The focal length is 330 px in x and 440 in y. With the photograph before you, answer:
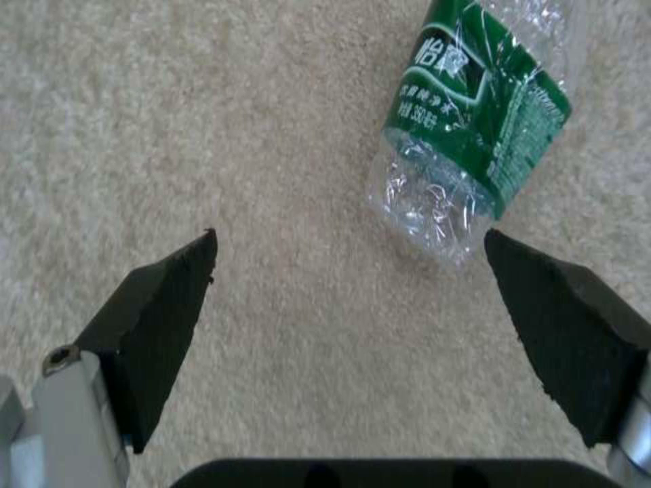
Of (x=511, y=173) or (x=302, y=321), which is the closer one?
(x=511, y=173)

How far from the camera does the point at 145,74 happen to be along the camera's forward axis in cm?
21.1

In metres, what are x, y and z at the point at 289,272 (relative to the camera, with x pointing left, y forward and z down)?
(0.023, 0.207, 0.014)

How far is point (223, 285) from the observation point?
0.696 feet

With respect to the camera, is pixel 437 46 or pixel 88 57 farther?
pixel 88 57

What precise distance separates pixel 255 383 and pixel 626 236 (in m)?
0.224

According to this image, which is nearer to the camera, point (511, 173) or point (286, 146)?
point (511, 173)

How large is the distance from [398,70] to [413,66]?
0.039 m

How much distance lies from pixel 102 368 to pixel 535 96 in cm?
16.9

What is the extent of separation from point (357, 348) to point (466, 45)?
134 millimetres

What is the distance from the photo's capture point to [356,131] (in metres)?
0.197

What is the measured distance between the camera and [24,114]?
0.729ft

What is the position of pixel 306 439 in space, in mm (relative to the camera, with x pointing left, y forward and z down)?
(13, 207, 94)

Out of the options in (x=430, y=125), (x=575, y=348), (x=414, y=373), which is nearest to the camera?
(x=575, y=348)

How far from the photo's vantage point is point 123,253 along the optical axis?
22.0cm

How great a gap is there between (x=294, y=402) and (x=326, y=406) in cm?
2.0

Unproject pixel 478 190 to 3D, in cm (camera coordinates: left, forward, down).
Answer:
(-6.7, 14.6, -1.7)

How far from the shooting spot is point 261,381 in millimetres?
210

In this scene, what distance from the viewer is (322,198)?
202 millimetres

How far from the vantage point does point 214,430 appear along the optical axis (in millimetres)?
213

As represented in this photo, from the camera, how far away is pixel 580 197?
0.602 feet

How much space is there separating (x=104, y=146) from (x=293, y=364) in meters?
0.164

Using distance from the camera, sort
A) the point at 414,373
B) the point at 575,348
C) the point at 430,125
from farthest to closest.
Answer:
the point at 414,373, the point at 430,125, the point at 575,348
